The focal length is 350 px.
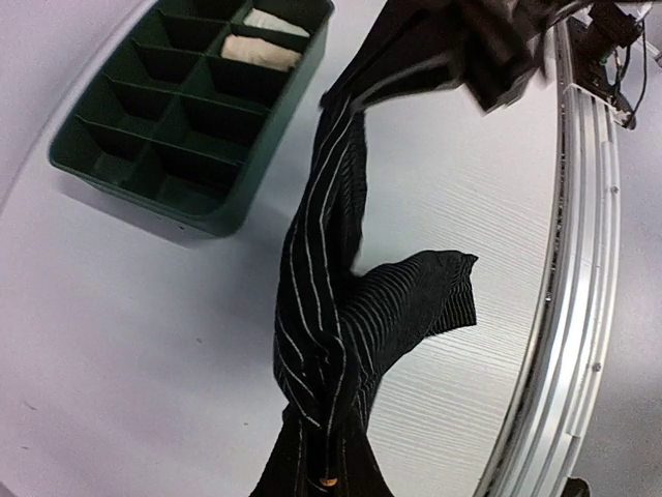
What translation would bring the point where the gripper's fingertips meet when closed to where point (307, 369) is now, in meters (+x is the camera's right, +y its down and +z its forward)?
(-0.004, -0.018, 0.000)

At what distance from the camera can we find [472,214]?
14.61 inches

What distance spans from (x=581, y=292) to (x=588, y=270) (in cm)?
3.0

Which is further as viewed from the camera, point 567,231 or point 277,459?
point 567,231

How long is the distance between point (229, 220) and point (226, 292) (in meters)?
0.078

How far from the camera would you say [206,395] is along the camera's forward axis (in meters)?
0.317

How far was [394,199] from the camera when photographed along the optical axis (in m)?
0.374

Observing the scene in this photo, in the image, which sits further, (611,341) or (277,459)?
(611,341)

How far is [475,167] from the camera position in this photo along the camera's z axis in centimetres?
38.7

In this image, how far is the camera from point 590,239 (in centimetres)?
35.4

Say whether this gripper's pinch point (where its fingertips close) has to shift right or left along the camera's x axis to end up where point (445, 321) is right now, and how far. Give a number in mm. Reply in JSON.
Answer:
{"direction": "right", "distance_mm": 126}

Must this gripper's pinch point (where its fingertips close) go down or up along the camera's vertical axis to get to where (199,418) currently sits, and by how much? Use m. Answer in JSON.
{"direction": "down", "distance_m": 0.125}

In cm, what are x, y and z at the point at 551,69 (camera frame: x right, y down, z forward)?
(37.7, -28.2, 44.3)

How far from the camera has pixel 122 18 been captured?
46.2cm

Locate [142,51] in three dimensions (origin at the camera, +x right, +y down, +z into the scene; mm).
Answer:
(-226, -241, 360)

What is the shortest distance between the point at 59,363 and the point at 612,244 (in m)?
0.701

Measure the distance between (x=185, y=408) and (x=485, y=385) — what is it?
1.021ft

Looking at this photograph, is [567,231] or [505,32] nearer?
[505,32]

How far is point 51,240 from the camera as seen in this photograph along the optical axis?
0.355 metres

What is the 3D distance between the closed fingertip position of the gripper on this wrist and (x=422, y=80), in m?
0.173

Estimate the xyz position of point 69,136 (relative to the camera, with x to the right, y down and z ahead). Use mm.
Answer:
(-281, -118, 312)

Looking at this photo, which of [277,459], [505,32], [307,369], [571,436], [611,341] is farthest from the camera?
[611,341]

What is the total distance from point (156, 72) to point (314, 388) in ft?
1.500

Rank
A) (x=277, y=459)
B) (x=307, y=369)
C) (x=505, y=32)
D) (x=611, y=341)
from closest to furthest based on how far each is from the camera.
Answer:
(x=277, y=459), (x=307, y=369), (x=505, y=32), (x=611, y=341)

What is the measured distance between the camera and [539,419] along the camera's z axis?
0.301 meters

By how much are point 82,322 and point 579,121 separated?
0.712m

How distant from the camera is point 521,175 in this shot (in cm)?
38.7
